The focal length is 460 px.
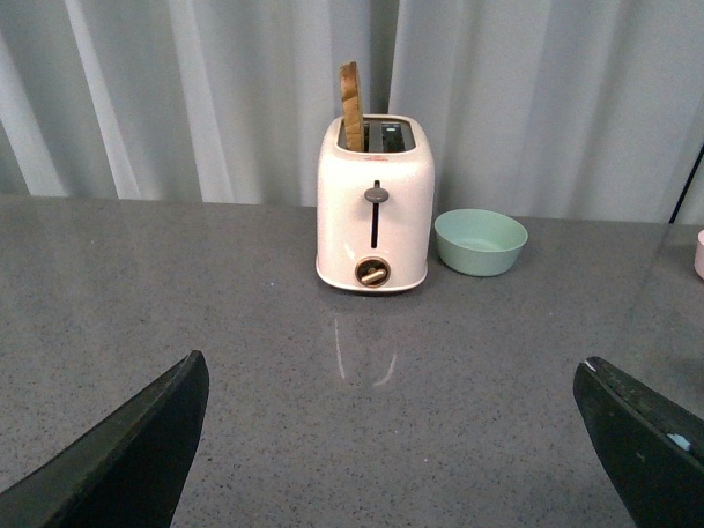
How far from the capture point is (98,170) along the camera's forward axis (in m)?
0.78

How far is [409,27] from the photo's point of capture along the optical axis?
0.61m

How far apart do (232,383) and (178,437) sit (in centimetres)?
36.1

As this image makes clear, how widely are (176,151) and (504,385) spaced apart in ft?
2.04

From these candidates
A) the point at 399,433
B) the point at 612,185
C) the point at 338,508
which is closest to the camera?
the point at 338,508

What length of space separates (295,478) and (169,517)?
0.928ft

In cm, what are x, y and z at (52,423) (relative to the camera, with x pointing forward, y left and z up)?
(38.4, 25.5, -13.6)

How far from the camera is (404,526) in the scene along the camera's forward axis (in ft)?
1.03

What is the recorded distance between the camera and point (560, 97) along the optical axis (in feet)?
2.21

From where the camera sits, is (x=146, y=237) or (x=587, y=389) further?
(x=146, y=237)

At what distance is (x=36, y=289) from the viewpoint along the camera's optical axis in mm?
560

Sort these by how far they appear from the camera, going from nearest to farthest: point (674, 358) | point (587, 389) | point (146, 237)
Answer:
point (587, 389) < point (674, 358) < point (146, 237)

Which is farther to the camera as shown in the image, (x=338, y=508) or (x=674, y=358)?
(x=674, y=358)

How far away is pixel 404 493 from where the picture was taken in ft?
1.10

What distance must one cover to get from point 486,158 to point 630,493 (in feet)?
2.27

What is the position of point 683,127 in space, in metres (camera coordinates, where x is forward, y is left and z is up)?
(0.673, -0.481, 0.198)

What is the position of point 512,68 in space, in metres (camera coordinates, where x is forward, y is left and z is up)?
(0.642, -0.222, 0.270)

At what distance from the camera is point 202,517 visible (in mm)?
316

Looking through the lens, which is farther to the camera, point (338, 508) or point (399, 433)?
point (399, 433)

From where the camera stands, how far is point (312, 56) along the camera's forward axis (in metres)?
0.64

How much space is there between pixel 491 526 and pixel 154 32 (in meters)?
0.73

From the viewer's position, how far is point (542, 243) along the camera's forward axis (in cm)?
69.1

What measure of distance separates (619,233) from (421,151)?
0.41 metres
